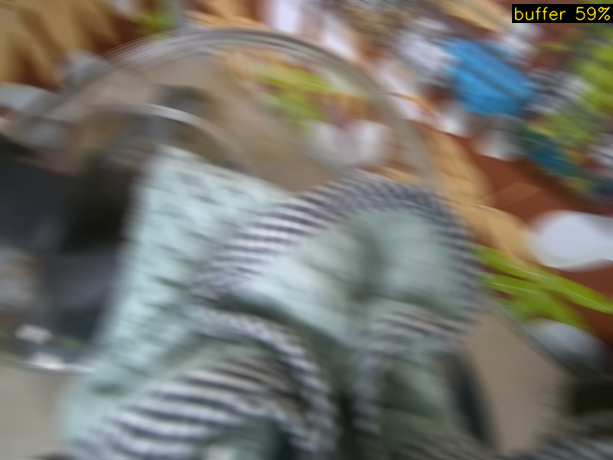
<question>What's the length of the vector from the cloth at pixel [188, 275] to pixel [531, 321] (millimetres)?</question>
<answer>577</answer>
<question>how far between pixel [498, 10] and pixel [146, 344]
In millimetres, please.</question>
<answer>384</answer>
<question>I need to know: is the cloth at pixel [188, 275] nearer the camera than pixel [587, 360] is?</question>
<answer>yep</answer>
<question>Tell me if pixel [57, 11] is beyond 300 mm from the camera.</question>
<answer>yep</answer>
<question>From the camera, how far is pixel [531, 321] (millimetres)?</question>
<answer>476</answer>
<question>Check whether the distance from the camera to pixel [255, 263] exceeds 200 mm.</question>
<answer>nope</answer>
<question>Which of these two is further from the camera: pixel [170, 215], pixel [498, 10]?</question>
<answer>pixel [498, 10]</answer>
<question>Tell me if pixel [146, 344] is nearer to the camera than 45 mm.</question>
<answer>nope</answer>
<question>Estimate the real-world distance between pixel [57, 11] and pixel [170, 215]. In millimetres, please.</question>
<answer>623</answer>
